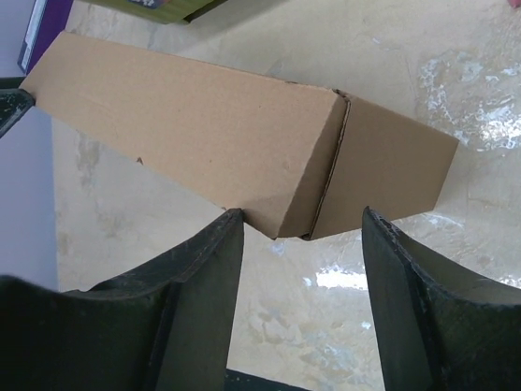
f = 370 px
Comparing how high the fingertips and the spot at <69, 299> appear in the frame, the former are higher.
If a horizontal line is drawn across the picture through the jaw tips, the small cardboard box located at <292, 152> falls above it.
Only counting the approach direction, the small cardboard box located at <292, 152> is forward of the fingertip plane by 1.9 centimeters.
